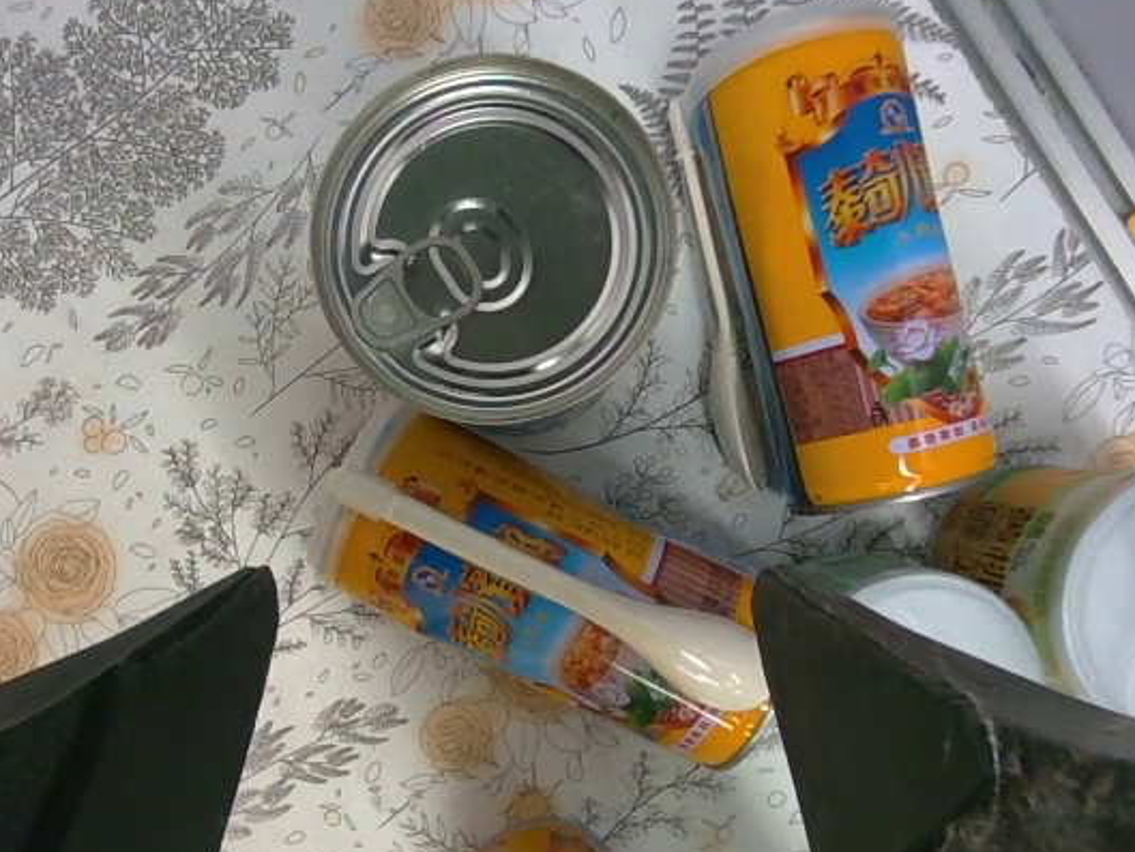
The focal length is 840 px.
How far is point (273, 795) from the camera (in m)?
0.313
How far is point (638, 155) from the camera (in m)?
0.194
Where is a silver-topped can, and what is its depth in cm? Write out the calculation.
Pixel: (496, 211)
Opposite edges: (435, 414), (552, 64)
Size in pixels = √((552 − 435)² + (414 − 64)²) = 369 px
Actual size ≈ 8.5 cm
Depth = focal length × actual size ÷ size in pixels = 840 × 8.5 ÷ 369 = 19.3 cm
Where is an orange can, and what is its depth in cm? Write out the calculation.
Pixel: (805, 131)
Opposite edges: (778, 14), (892, 496)
Size in pixels = √((892 − 778)² + (496 − 14)²) = 495 px
Actual size ≈ 14.1 cm
Depth = focal length × actual size ÷ size in pixels = 840 × 14.1 ÷ 495 = 23.9 cm
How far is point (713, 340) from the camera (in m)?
0.290
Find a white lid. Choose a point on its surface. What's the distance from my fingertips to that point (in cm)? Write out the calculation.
Where the fingertips would meet: pixel (516, 585), depth ≈ 14.9 cm
White lid: pixel (934, 604), depth ≈ 23.2 cm
Ahead = object depth − fingertip depth = 23.2 − 14.9 = 8.3 cm
Right of the fingertips ≈ 11.5 cm
Down from the fingertips ≈ 1.6 cm
Straight-line distance = √(ahead² + right² + down²) = √(8.3² + 11.5² + 1.6²) = 14.3 cm
